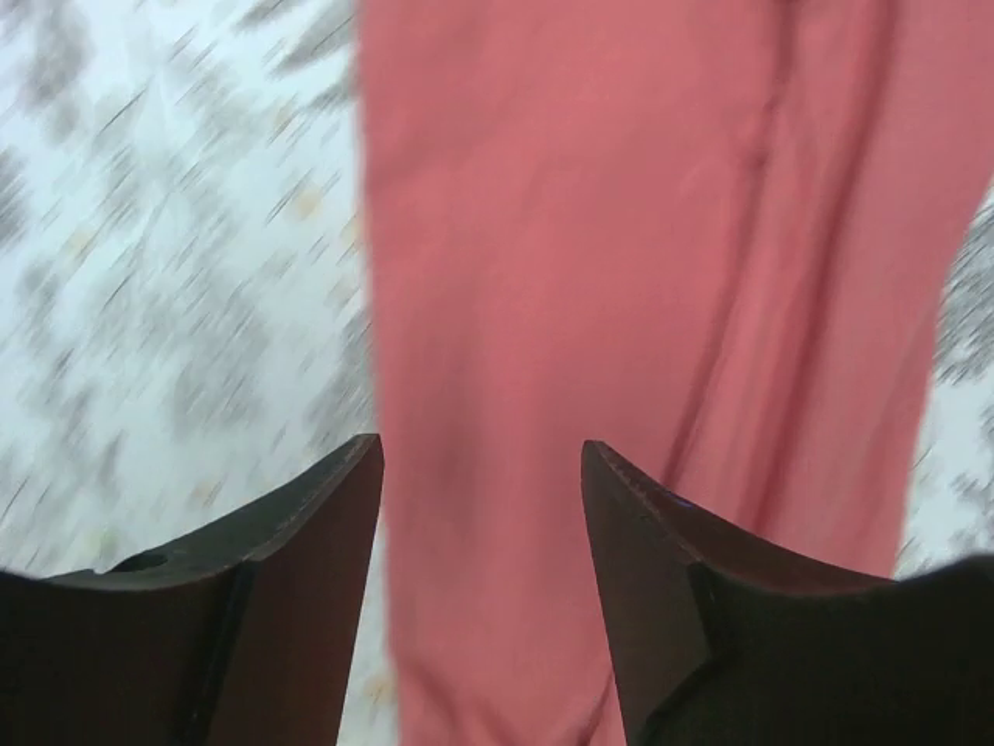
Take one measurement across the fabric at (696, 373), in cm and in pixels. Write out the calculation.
Actual span ≈ 22.6 cm
Edges: (378, 373), (927, 373)
Span in pixels = 927 - 378 = 549 px
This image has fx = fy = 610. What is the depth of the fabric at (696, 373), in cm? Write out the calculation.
Distance from the camera = focal length × actual span / span in pixels = 610 × 22.6 / 549 = 25.1 cm
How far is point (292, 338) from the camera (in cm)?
25.6
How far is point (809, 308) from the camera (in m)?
0.233
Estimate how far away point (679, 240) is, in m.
0.235
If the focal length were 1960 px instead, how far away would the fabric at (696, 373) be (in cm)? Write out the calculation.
Distance from the camera = focal length × actual span / span in pixels = 1960 × 22.6 / 549 = 80.7 cm
